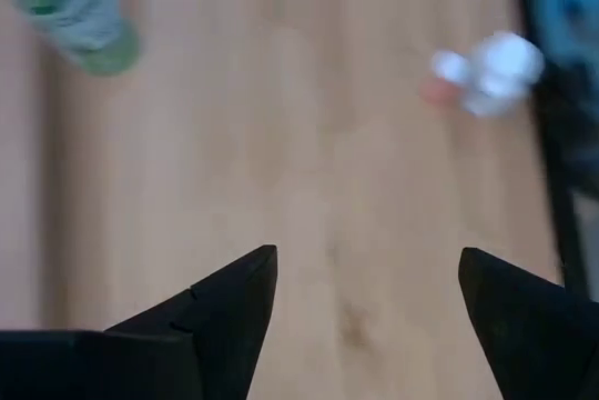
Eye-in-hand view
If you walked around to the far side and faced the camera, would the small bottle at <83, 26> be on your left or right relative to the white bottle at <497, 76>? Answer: Right
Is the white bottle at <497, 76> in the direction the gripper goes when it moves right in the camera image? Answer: Yes
